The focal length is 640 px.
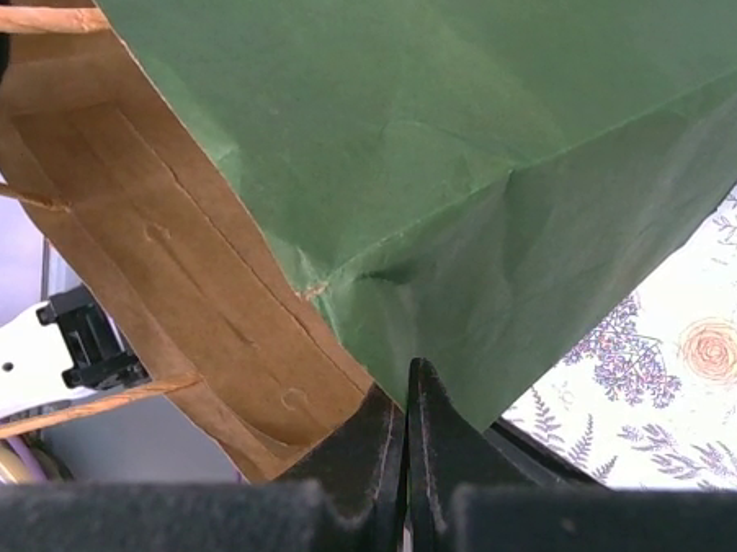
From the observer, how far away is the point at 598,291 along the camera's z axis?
0.661 ft

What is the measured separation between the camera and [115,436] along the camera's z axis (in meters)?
0.746

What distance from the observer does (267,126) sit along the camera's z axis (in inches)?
4.51

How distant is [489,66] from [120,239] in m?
0.146

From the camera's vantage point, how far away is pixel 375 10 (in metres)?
0.135

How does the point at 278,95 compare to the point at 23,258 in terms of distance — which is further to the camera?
the point at 23,258

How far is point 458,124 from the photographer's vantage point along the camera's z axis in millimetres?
122

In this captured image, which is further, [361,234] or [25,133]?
[25,133]

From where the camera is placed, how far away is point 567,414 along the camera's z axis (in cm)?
38.4

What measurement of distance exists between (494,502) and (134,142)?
0.233m

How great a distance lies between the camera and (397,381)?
0.121 metres

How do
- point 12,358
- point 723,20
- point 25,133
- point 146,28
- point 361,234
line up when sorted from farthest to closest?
point 12,358
point 25,133
point 723,20
point 146,28
point 361,234

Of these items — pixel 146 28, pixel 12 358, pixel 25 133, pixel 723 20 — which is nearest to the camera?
pixel 146 28

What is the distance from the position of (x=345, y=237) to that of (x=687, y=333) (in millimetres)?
289

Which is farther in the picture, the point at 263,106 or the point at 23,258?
the point at 23,258

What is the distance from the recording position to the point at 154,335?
214mm

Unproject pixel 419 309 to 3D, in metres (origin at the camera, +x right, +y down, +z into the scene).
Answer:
(0.010, 0.006, 0.121)

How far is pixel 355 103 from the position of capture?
0.394 feet

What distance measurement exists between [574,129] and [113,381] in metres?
0.413

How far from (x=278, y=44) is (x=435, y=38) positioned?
0.106 feet

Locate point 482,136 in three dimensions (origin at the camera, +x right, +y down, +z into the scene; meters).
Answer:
(0.022, -0.027, 0.121)

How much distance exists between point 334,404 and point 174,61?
0.375 feet

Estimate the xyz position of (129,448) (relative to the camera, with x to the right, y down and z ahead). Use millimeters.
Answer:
(-265, 192, 728)
